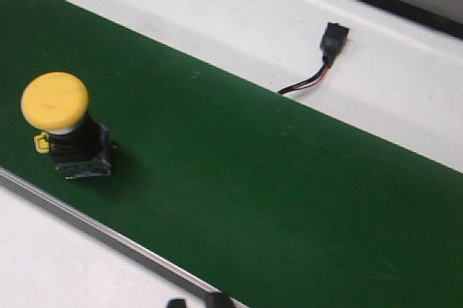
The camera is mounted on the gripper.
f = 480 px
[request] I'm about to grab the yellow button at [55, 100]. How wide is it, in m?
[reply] I'd estimate 0.037 m.
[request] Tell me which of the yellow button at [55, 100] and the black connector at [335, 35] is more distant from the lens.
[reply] The more distant is the black connector.
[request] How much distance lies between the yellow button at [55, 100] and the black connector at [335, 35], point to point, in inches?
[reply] Roughly 10.9 in.
